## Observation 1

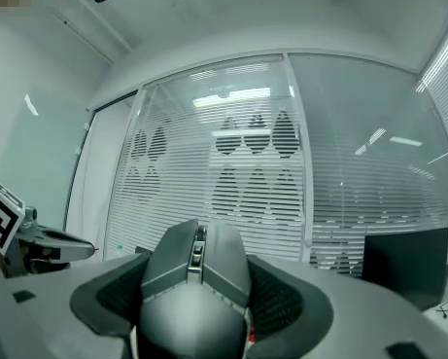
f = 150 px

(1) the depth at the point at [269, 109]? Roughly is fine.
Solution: around 31 in
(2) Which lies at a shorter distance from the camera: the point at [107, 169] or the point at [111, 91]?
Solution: the point at [107, 169]
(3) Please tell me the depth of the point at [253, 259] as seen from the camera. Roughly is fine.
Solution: around 4 in
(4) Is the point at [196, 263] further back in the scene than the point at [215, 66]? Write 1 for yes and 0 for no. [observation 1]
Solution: 0
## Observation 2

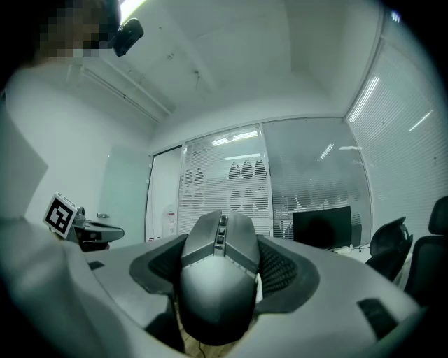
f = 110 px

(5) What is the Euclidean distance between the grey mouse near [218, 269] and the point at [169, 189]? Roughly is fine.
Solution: around 70 in
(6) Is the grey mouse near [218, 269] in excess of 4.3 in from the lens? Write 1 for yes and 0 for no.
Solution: 0
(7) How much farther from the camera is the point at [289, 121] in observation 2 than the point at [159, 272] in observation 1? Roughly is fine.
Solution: 41 in
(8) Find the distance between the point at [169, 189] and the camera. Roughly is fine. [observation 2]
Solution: around 63 in
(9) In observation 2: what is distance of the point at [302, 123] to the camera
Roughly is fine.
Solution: around 42 in
